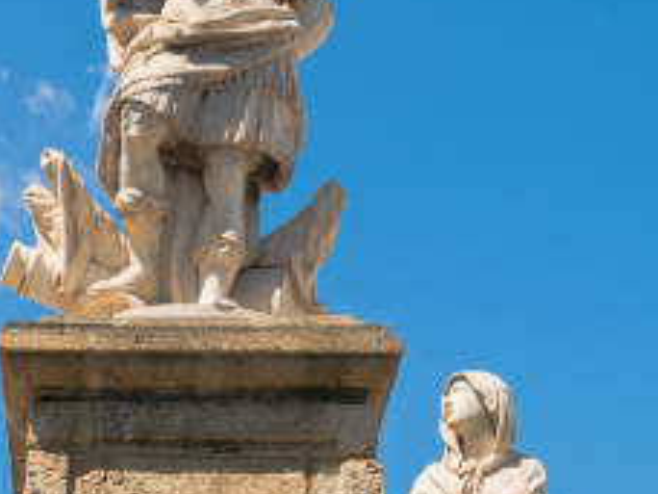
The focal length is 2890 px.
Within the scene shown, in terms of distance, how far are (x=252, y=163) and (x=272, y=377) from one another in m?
1.15

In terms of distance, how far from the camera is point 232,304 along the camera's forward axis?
11.8m

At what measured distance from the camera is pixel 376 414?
11477 millimetres

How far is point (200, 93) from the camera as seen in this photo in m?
12.1

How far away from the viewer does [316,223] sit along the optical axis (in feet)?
40.1

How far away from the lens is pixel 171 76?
12.0 metres

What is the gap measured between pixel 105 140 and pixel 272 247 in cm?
84

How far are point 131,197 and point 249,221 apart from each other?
53 centimetres

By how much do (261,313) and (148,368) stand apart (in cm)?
71

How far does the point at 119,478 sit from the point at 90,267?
1153 millimetres

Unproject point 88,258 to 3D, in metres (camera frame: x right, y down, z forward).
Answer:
(-1.00, 0.05, 12.03)

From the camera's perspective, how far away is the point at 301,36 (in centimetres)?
1243

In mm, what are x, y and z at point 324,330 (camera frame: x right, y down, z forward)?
(-17, 329, 11387)

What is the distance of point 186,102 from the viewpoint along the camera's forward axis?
12062 mm

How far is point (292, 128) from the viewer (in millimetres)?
12193

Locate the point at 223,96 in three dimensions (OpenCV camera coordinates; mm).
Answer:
(-441, -628, 12099)

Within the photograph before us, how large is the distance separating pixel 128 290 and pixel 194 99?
2.79 ft

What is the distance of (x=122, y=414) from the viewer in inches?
447
